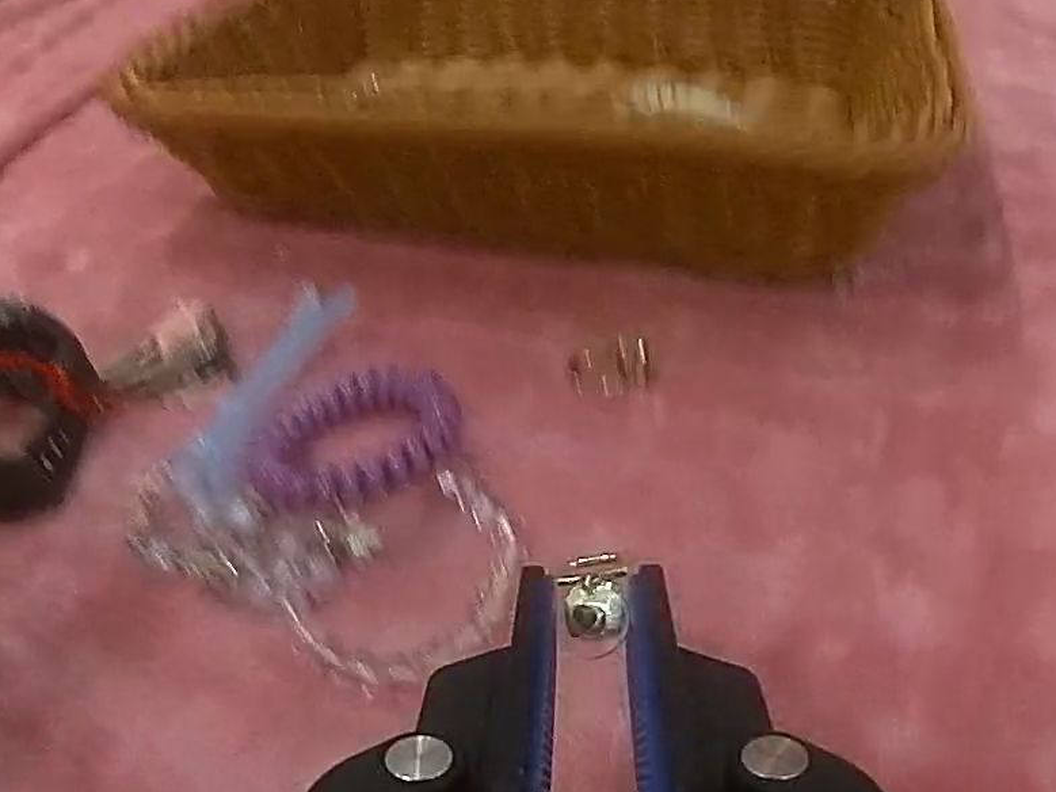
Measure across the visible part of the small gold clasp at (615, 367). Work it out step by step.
Physical span ≈ 2.2 cm
Edges: (572, 382), (651, 356)
Span in the image = sqrt((651 - 572)^2 + (382 - 356)^2) = 83 px
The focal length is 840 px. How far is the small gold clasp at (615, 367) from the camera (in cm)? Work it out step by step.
Depth = focal length * physical span / span in the image = 840 * 2.2 / 83 = 22.3 cm
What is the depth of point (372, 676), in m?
0.163
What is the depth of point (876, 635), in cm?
16.3
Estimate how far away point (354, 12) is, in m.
0.366
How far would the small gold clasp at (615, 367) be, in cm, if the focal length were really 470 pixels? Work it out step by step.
Depth = focal length * physical span / span in the image = 470 * 2.2 / 83 = 12.5 cm
